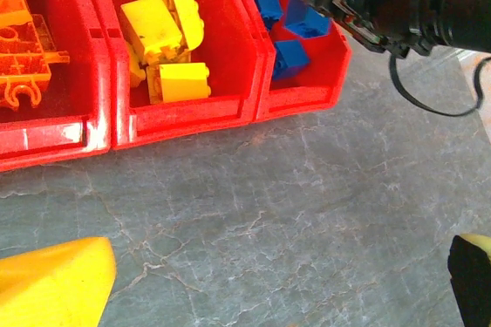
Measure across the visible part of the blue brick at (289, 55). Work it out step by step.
Actual size: about 4.0 cm
Edge pixels: (289, 41), (291, 77)
Size in the image = sqrt((291 - 289)^2 + (77 - 41)^2) = 36 px
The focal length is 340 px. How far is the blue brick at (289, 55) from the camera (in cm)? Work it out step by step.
Depth = focal length * actual size / size in the image = 340 * 4.0 / 36 = 37.8 cm
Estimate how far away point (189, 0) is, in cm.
28.4
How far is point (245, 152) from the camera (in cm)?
32.7
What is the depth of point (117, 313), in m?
0.22
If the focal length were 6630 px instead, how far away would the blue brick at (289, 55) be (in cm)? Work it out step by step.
Depth = focal length * actual size / size in the image = 6630 * 4.0 / 36 = 736.7 cm
